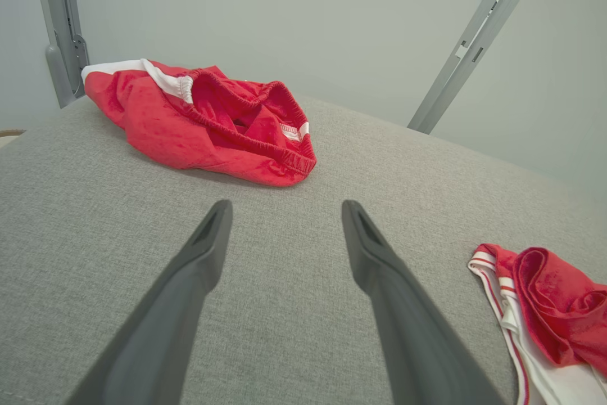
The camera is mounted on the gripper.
### To fix the centring error on the grey cushion at <54, 232>, should the camera be rotated right or left?
Left

### Moving sideways at a steady speed, the garment at <207, 121> would exit the picture slowest by heading which way, right or left?
Right

### Would a person facing the camera need to reach to their right to get the garment at <207, 121>?
Yes

